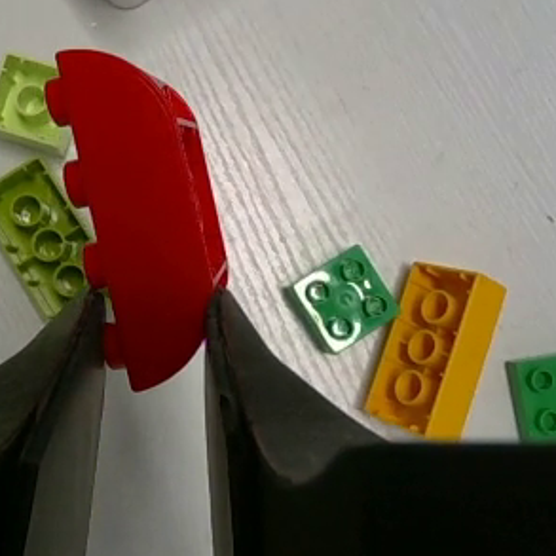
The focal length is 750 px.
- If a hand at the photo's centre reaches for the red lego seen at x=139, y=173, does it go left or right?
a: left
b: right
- a
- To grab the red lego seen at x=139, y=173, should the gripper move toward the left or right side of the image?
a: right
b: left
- b
